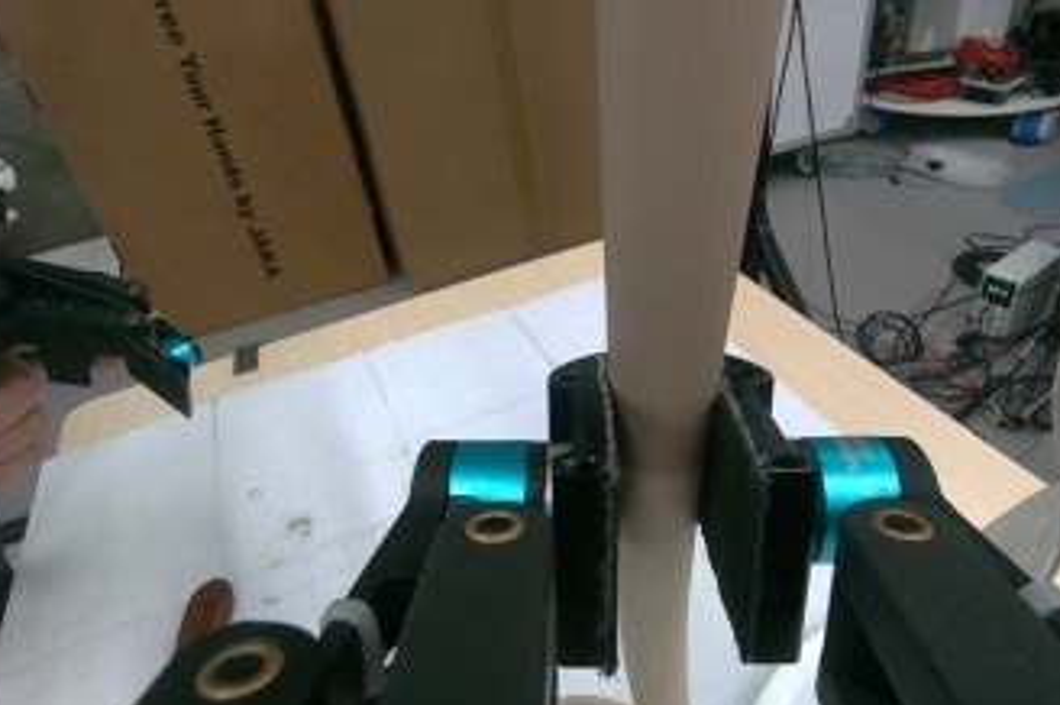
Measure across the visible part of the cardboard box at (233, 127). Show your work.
Real size ≈ 60.7 cm
Edge pixels: (77, 172), (338, 98)
Size in pixels = √((338 - 77)² + (172 - 98)²) = 271 px
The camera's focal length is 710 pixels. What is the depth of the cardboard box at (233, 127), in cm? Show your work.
Depth = focal length × real size / size in pixels = 710 × 60.7 / 271 = 159.0 cm
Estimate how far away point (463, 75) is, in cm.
174.6
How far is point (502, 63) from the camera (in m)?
1.771
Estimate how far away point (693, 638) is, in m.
0.352
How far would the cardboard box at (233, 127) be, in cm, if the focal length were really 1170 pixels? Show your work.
Depth = focal length × real size / size in pixels = 1170 × 60.7 / 271 = 262.1 cm
